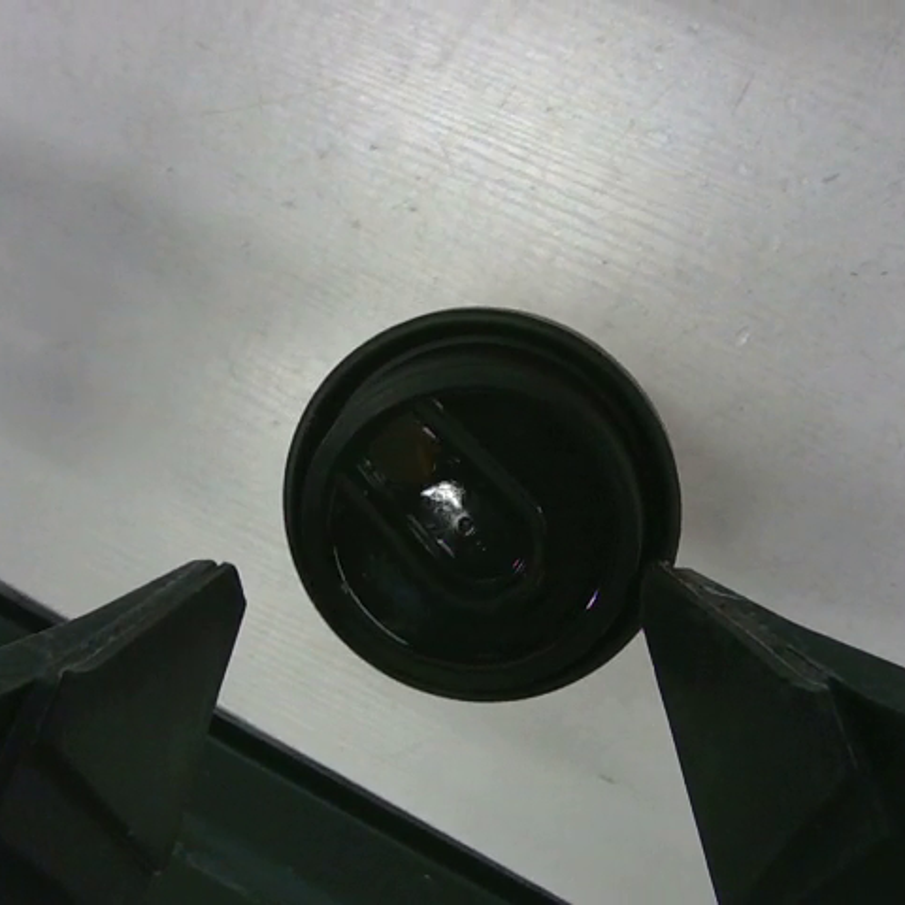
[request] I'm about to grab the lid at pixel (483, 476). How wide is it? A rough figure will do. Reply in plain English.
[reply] roughly 8 cm
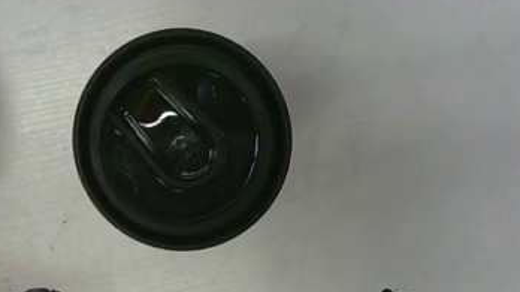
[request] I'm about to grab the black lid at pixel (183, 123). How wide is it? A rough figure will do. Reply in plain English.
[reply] roughly 9 cm
